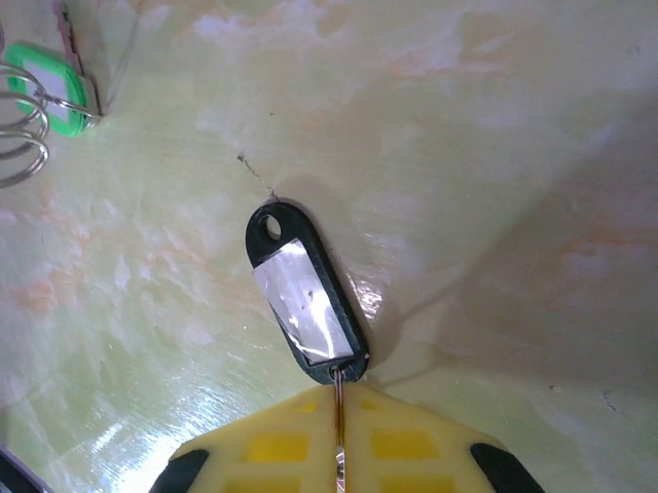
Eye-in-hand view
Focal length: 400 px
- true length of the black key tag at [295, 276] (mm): 44
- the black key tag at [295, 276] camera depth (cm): 10
